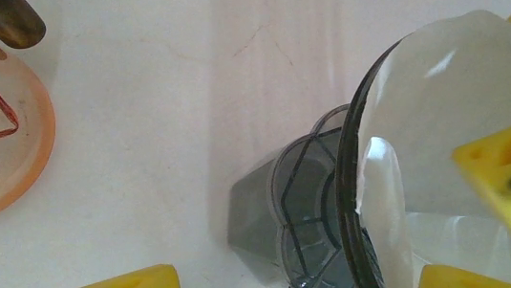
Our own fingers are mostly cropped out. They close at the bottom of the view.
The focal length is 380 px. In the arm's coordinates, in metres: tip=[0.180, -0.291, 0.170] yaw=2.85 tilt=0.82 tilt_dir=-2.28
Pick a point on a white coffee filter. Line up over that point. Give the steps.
White coffee filter: pixel (466, 105)
Spot straight below the gripper: (200, 268)
Offset right in the image ~ 0.056 m
Offset up in the image ~ 0.052 m
Image right, in the arm's axes = (cos(yaw), sin(yaw)) = (cos(2.85), sin(2.85)) = (-0.958, 0.287)
Image up, in the arm's axes = (-sin(yaw), cos(yaw)) = (-0.287, -0.958)
Move = offset right * image right + offset up * image up = 0.056 * (-0.958, 0.287) + 0.052 * (-0.287, -0.958) = (-0.069, -0.034) m
Goal = tip + move = (0.180, -0.291) + (-0.069, -0.034) = (0.111, -0.325) m
Distance to move = sqrt((-0.069)**2 + (-0.034)**2) = 0.077 m
Lined up already (within 0.02 m)? 0.077 >= 0.02, so no
